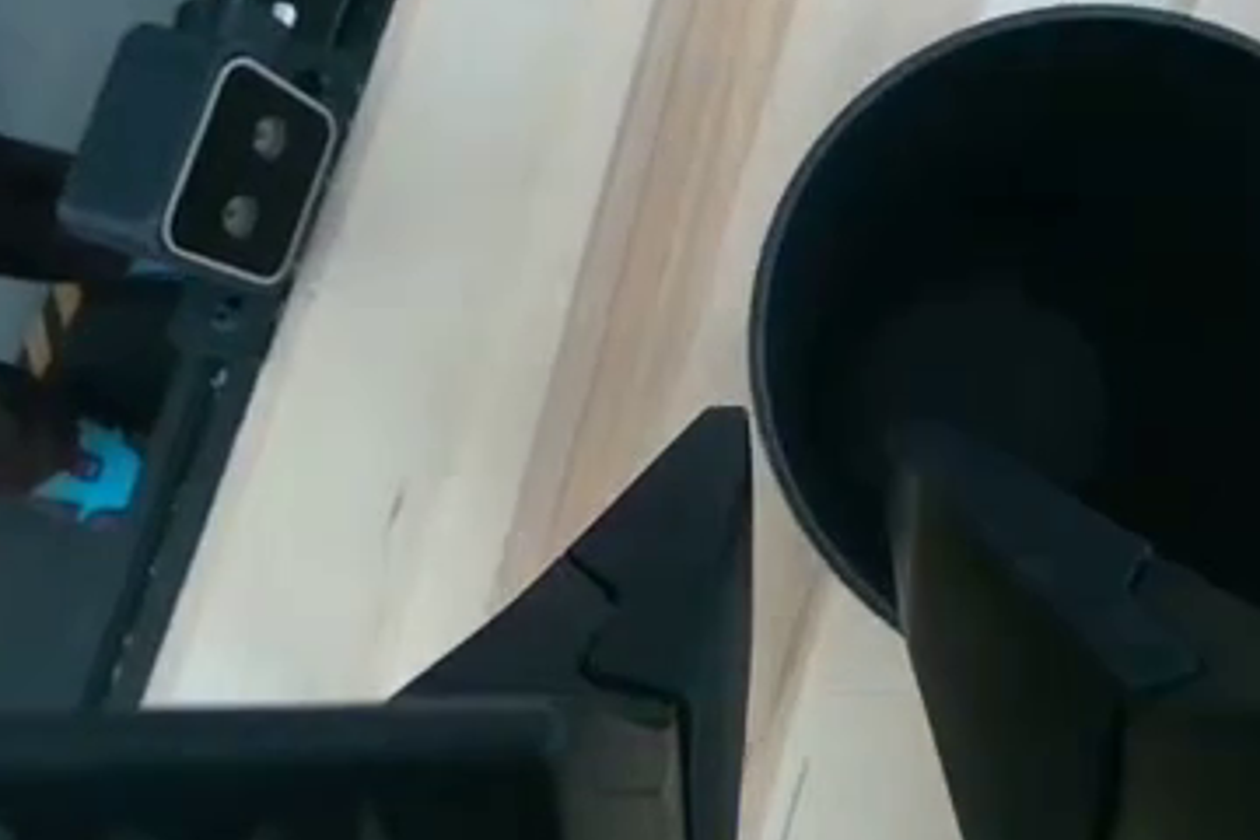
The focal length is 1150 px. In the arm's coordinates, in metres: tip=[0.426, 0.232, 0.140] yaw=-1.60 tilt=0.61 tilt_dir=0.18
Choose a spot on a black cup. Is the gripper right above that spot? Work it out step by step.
Black cup: pixel (1205, 190)
Spot straight below the gripper: (883, 504)
Offset right in the image ≈ 0.048 m
Offset up in the image ≈ 0.039 m
Image right, in the arm's axes = (cos(yaw), sin(yaw)) = (cos(-1.60), sin(-1.60)) = (-0.029, -1.000)
Image up, in the arm's axes = (-sin(yaw), cos(yaw)) = (1.000, -0.029)
Move = offset right · image right + offset up · image up = 0.048 · (-0.029, -1.000) + 0.039 · (1.000, -0.029) = (0.038, -0.049) m
Target = tip + move = (0.426, 0.232) + (0.038, -0.049) = (0.464, 0.183) m
Length of the move = √(0.038² + (-0.049)²) = 0.062 m
Lined up (within 0.02 m)? 0.062 ≥ 0.02, so no
